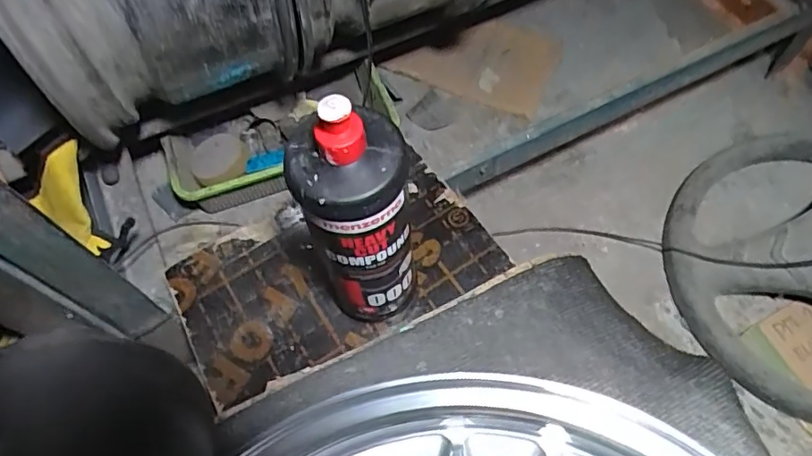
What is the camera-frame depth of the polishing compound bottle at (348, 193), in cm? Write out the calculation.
Edges: (342, 95), (354, 318)
Real size parallel to the image plane ≈ 17.7 cm
Apparent size = sqrt((354 - 342)^2 + (318 - 95)^2) = 223 px
Focal length ≈ 550 px
Distance = focal length * real size / apparent size = 550 * 17.7 / 223 = 43.7 cm
